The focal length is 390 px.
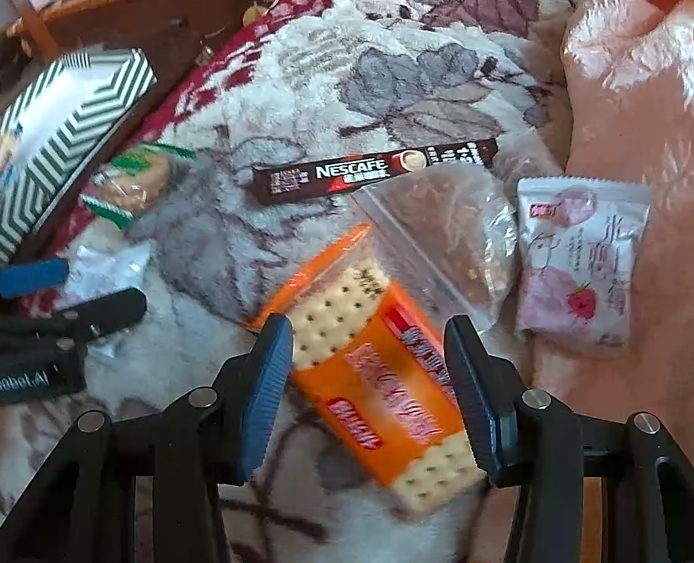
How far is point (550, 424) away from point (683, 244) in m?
0.12

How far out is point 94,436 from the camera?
0.07 metres

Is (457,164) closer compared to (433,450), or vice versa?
(433,450)

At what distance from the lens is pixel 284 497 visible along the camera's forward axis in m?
0.16

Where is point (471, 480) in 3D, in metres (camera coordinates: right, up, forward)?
(0.048, -0.081, 0.136)

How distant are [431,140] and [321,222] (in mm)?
89

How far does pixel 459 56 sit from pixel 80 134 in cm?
31.7

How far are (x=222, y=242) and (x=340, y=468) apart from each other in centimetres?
12.9

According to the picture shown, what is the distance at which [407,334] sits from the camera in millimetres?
148

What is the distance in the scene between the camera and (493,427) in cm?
7.3

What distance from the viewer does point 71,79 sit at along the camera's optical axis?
0.35 m

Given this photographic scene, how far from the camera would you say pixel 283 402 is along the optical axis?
174 millimetres

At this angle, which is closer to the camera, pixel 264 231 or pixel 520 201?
pixel 520 201

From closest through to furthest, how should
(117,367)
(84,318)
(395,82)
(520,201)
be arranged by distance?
(84,318)
(520,201)
(117,367)
(395,82)

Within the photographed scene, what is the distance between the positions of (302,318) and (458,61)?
238 mm

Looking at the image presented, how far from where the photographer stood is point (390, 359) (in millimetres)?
147

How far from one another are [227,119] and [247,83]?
4.4 cm

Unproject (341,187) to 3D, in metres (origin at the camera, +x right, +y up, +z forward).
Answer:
(-0.003, 0.051, 0.208)

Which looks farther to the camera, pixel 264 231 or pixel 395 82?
pixel 395 82

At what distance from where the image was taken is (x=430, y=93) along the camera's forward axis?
251 millimetres

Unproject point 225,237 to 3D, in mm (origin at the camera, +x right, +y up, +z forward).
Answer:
(-67, 23, 208)

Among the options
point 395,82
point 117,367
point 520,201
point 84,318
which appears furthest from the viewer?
point 395,82

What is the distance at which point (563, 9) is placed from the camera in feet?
0.83
